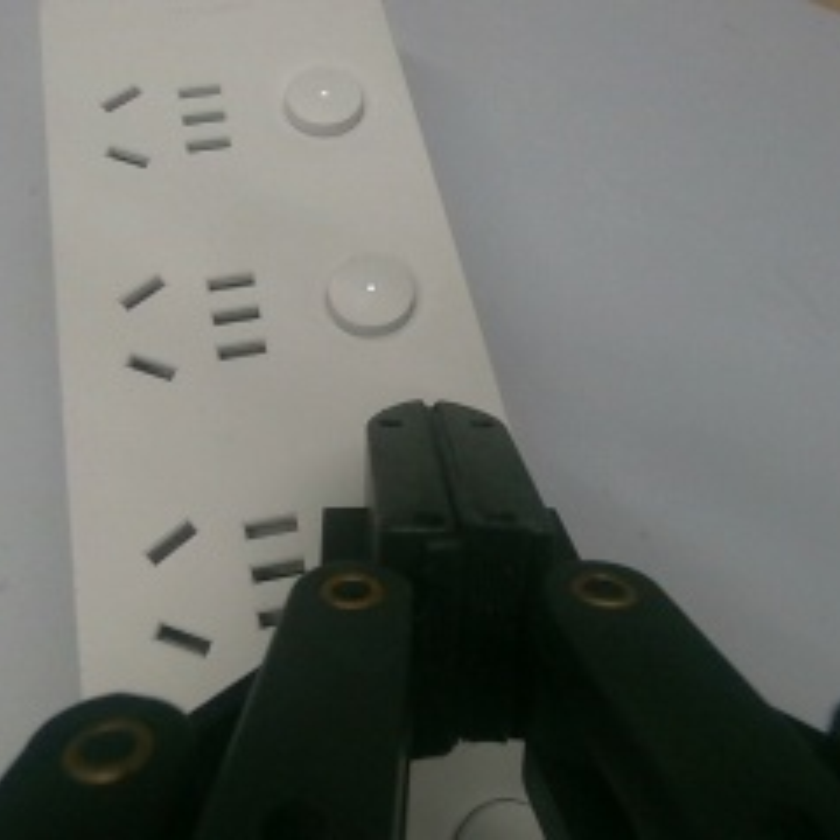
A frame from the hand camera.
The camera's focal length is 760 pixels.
What's the depth to the power strip near x=267, y=313, in inches? Just the number.
Answer:
5
